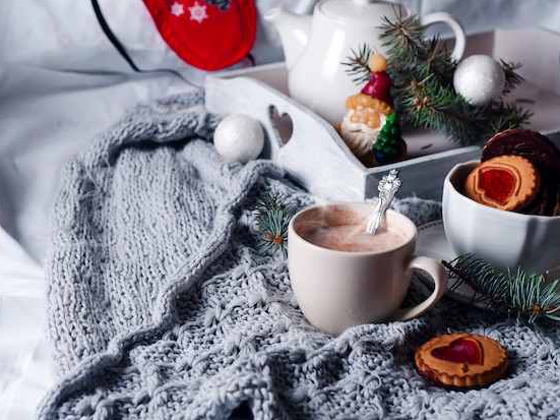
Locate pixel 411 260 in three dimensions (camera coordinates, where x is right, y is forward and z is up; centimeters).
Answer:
(11, 68, -4)

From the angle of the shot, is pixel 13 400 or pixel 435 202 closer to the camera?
pixel 13 400

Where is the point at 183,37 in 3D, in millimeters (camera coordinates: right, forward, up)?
(-154, 1278, 275)

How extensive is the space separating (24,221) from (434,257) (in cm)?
48

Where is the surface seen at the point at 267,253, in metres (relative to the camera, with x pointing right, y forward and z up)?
(-0.01, 0.82, -0.04)

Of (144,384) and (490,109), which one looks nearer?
(144,384)

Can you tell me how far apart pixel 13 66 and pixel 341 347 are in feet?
2.69

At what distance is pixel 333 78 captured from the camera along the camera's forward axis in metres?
1.01

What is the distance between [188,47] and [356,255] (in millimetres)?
739

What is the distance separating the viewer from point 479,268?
71cm

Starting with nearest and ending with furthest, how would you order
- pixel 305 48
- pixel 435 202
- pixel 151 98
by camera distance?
pixel 435 202 → pixel 305 48 → pixel 151 98

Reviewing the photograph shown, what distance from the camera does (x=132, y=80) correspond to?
132 centimetres

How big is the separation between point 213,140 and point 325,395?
0.49m

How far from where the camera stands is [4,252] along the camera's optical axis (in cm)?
86

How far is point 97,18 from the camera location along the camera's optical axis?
1244mm

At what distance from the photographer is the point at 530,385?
0.63 meters

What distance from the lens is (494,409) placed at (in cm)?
60

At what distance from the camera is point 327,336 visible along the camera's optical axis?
2.28ft

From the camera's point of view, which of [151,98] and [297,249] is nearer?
[297,249]

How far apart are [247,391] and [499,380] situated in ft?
0.69

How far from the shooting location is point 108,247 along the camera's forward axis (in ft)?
2.79

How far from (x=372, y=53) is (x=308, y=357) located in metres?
0.47

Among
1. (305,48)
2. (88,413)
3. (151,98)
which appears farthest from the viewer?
(151,98)
